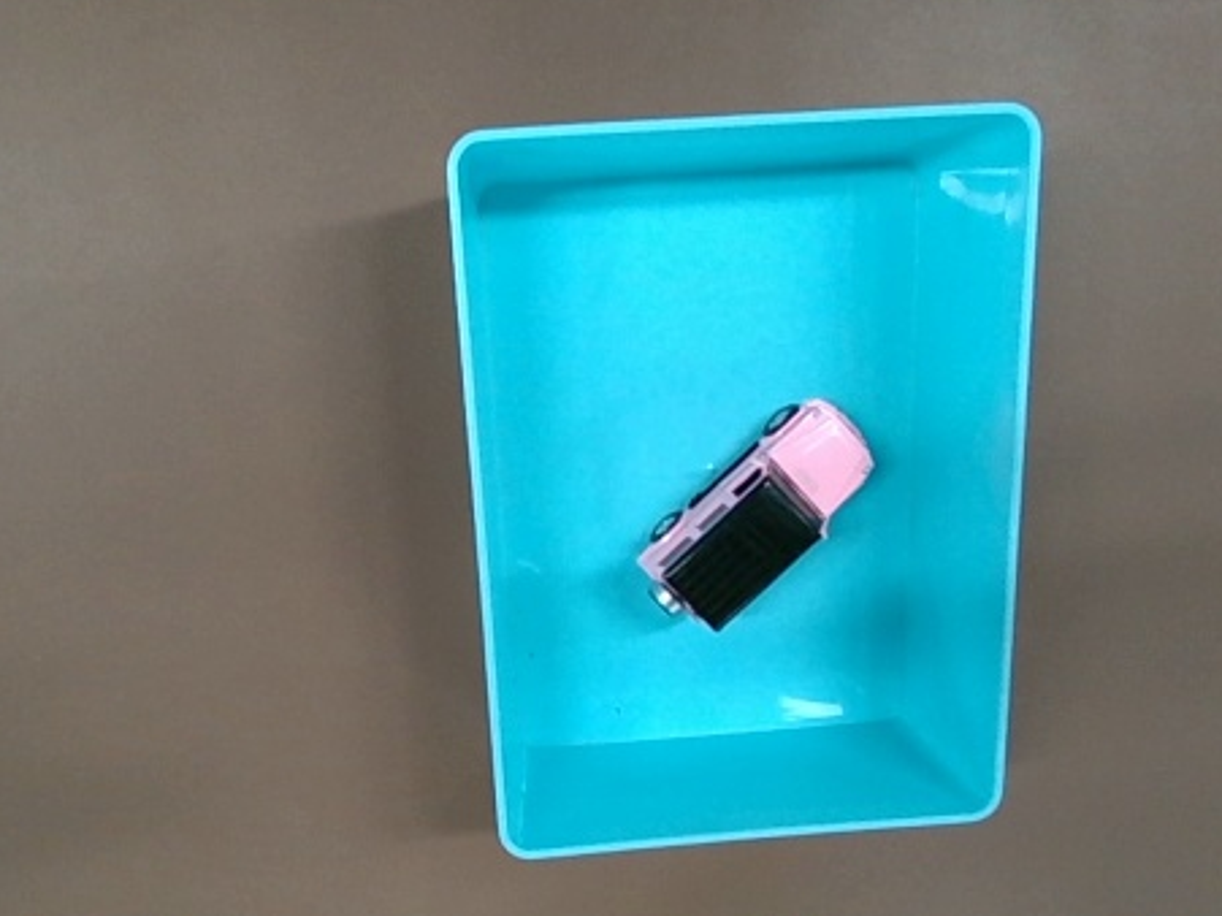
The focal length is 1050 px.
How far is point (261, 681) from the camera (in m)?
0.565
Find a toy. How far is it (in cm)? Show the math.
Pixel: (711, 554)
Opposite edges: (718, 474), (797, 559)
Span in pixels = √((797 − 718)² + (559 − 474)²) = 116 px
True span ≈ 6.0 cm
Distance from the camera = focal length × true span / span in pixels = 1050 × 6.0 / 116 = 54.3 cm
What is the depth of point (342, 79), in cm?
49.3
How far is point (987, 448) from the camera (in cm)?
47.3
